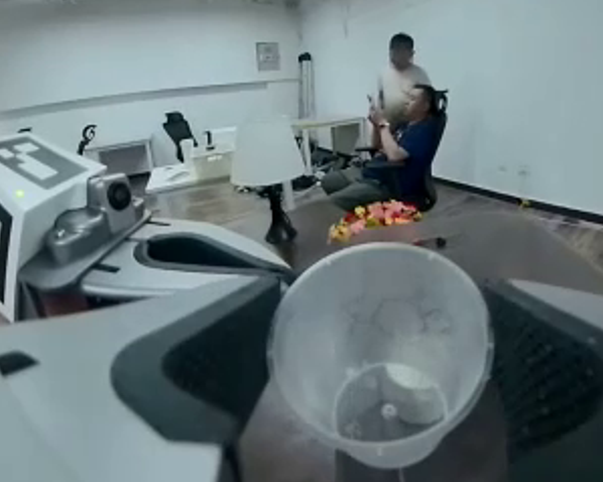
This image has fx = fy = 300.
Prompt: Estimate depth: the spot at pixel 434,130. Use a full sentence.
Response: The picture puts the spot at pixel 434,130 at a depth of 1.63 m.

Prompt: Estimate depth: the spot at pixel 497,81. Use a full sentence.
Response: The picture puts the spot at pixel 497,81 at a depth of 2.02 m.

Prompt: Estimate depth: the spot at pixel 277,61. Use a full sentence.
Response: The picture puts the spot at pixel 277,61 at a depth of 5.03 m.

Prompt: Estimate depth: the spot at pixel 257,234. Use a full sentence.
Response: The picture puts the spot at pixel 257,234 at a depth of 1.01 m.

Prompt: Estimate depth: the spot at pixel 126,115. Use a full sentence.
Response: The picture puts the spot at pixel 126,115 at a depth of 4.61 m.

